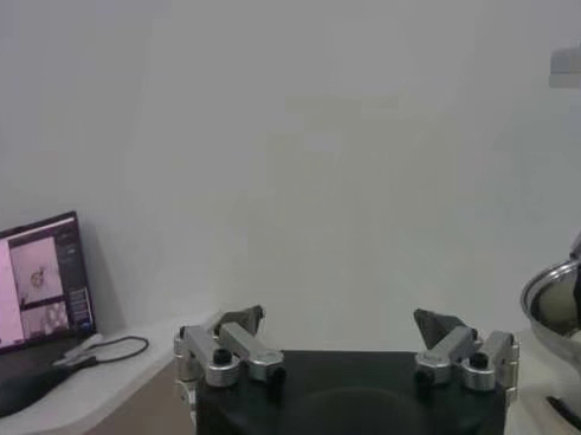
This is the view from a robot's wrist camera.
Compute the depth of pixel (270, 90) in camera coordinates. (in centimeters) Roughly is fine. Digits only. 69
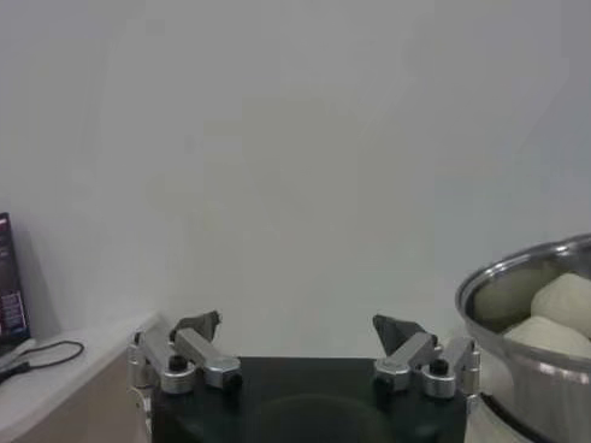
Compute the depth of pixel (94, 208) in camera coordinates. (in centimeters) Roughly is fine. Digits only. 73
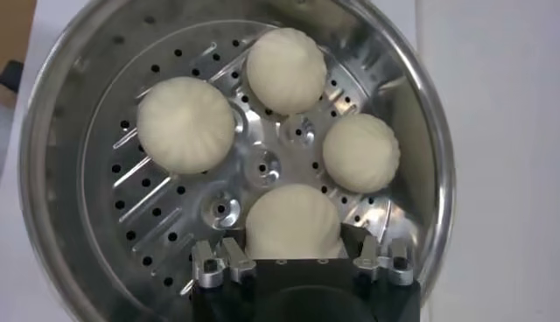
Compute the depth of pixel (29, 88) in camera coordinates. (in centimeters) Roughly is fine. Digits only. 35
